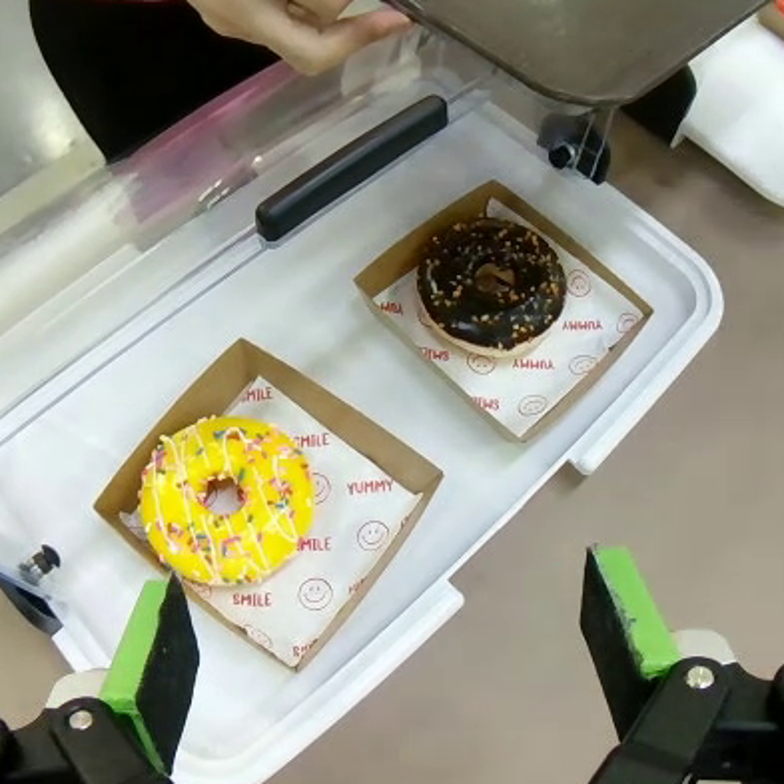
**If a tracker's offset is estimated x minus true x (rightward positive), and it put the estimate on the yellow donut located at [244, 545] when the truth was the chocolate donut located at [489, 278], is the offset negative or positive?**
negative

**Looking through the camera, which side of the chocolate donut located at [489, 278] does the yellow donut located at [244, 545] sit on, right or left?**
left

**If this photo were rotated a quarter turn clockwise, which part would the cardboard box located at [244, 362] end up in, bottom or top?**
top

